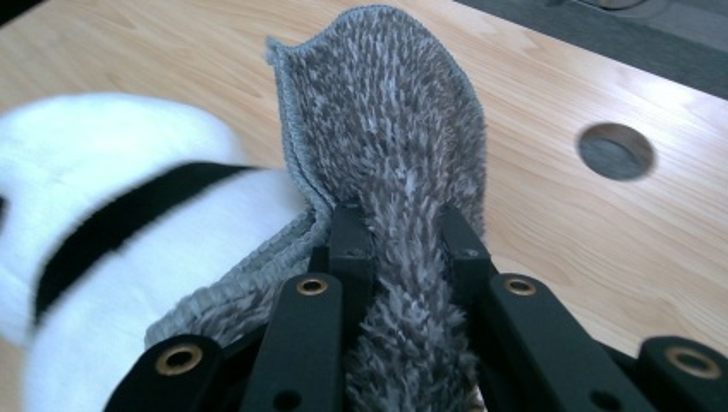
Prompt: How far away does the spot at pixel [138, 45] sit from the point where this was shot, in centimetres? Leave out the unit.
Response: 35

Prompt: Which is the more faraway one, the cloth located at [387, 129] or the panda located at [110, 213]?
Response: panda

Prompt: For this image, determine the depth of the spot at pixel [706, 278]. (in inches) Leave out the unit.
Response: 8

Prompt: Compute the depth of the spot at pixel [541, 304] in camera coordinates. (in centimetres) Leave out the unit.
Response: 7

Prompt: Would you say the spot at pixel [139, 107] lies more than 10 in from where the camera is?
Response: No

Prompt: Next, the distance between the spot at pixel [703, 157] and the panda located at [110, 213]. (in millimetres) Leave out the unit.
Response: 343

